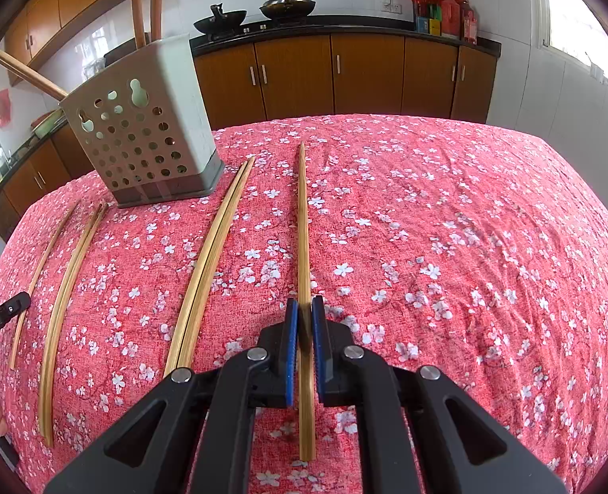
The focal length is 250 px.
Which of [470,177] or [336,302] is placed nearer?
[336,302]

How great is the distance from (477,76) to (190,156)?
5.650 ft

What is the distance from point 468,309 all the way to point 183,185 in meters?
0.232

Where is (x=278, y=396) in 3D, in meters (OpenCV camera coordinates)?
(-0.008, 0.045, 0.064)

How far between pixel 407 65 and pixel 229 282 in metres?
1.431

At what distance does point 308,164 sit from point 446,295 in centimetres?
16.1

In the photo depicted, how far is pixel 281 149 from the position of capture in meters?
0.240

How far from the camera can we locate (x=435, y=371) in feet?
0.210

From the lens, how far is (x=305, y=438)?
0.084 m

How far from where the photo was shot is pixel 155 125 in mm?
145

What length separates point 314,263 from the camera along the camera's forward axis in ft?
0.478

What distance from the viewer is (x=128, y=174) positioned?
17.9 centimetres

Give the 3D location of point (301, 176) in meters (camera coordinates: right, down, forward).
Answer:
(-0.003, -0.059, 0.202)

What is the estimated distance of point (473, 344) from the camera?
0.101 m

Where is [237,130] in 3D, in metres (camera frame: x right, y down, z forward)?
(-0.086, -0.149, 0.283)

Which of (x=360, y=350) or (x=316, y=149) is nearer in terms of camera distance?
(x=360, y=350)

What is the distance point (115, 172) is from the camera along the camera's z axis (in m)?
0.176

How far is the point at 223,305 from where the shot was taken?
0.133 m

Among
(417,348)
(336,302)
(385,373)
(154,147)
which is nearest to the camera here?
(385,373)

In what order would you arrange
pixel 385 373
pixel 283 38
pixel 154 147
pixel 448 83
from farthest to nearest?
pixel 448 83, pixel 283 38, pixel 154 147, pixel 385 373

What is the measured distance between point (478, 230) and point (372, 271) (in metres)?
0.094

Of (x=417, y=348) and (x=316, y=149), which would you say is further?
(x=316, y=149)

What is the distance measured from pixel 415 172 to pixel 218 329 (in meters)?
0.201
